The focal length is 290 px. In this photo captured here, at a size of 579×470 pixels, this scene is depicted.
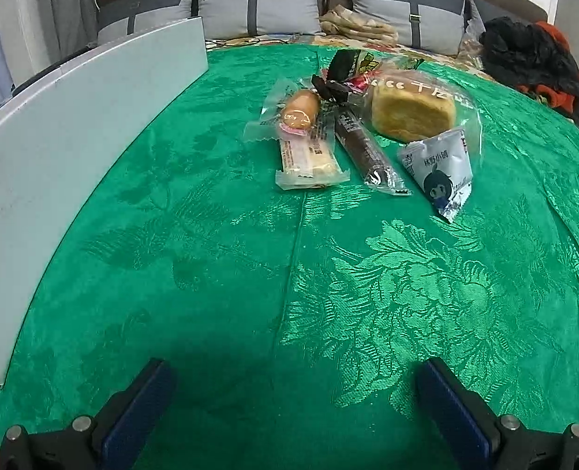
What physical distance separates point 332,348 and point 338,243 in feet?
0.19

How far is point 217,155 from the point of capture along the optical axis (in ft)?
0.71

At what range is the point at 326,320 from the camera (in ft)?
0.40

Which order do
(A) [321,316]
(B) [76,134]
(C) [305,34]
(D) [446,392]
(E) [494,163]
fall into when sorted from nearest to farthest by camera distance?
1. (D) [446,392]
2. (A) [321,316]
3. (B) [76,134]
4. (E) [494,163]
5. (C) [305,34]

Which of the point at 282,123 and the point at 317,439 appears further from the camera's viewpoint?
the point at 282,123

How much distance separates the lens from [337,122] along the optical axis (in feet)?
0.73

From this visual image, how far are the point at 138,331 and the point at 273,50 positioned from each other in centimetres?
56.2

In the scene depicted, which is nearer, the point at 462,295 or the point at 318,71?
the point at 462,295

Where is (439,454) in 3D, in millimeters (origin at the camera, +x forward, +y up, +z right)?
(79, -86, 62)

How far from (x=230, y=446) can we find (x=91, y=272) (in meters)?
0.13

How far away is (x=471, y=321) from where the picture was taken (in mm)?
118

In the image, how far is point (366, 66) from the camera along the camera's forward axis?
0.898 ft

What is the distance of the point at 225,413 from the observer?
96 mm

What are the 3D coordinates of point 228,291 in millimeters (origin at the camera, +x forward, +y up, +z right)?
(134, -26, -29)

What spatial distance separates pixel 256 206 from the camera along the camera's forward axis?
173 mm

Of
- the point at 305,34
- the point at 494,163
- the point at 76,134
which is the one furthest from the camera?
the point at 305,34

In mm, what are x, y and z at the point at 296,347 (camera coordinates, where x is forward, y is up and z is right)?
(115, -47, 3)

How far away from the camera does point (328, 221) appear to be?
0.16 meters

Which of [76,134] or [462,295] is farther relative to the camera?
[76,134]

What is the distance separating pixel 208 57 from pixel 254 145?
42.1cm

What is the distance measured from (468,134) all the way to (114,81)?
304 millimetres

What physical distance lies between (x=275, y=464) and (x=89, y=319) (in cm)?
11.9

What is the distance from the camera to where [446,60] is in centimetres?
92.8
